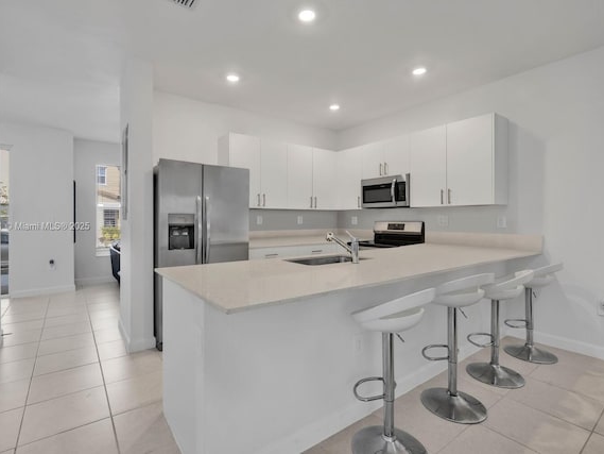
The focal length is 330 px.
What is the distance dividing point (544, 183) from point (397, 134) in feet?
5.86

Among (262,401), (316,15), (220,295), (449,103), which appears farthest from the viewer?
(449,103)

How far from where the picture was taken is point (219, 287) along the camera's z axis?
1424 millimetres

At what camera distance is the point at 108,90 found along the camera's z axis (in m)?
3.66

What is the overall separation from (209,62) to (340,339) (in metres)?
2.62

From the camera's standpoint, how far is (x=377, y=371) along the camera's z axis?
2.10 meters

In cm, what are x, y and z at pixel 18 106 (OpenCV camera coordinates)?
(-369, -156, 418)

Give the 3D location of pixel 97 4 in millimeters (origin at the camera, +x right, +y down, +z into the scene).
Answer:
(-1363, -1474, 2147)

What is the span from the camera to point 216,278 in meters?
1.67

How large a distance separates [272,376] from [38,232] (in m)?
5.42

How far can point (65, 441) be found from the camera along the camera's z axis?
5.76 ft

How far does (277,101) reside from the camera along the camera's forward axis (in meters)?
3.95

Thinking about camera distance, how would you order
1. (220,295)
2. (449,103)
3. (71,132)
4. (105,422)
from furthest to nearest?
1. (71,132)
2. (449,103)
3. (105,422)
4. (220,295)

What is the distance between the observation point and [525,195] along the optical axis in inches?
127

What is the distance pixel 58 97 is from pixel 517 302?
18.4ft

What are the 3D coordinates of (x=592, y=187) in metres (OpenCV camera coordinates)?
(2.48, -0.33, 2.84)

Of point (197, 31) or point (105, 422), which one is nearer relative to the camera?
point (105, 422)

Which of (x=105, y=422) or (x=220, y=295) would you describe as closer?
(x=220, y=295)

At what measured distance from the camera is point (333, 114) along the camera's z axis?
174 inches

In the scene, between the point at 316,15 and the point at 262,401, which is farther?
the point at 316,15

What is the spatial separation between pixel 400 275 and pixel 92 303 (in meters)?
4.63

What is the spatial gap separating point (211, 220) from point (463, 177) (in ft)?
8.40

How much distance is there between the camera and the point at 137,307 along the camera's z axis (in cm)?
297
